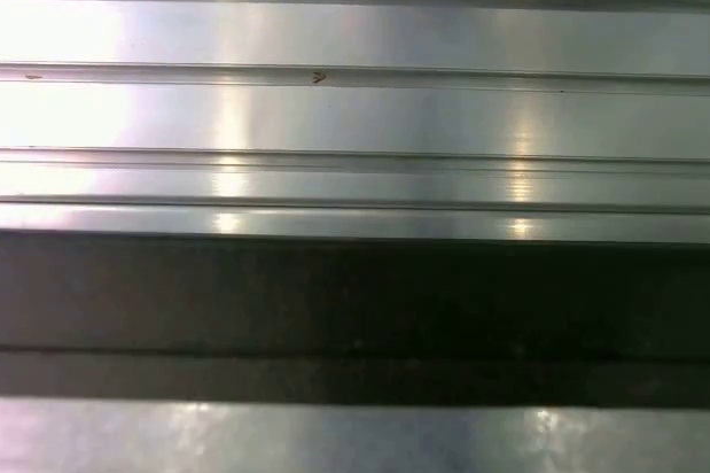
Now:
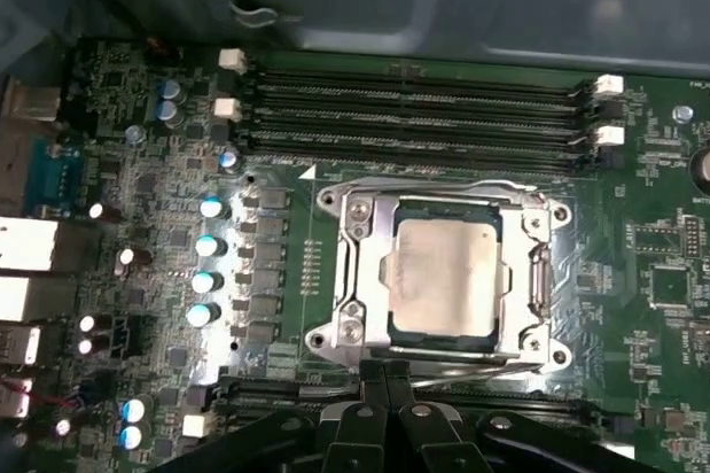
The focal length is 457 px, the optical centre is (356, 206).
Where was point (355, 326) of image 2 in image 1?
out of view
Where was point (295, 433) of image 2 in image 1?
on the gripper
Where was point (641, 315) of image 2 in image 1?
out of view
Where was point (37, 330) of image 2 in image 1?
out of view
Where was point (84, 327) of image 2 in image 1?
out of view
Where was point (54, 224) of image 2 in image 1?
out of view
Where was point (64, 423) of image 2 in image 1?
out of view
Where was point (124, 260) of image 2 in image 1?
out of view
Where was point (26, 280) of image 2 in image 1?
out of view
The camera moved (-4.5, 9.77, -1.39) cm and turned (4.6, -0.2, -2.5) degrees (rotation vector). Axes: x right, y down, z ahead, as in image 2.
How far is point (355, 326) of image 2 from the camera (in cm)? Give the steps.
Match in image 1: out of view, so can't triangulate
Depth by eye ≈ 17.2 cm
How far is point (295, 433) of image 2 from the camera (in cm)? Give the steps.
Match in image 1: it moves with the camera, so can't triangulate
Depth by eye ≈ 10.1 cm
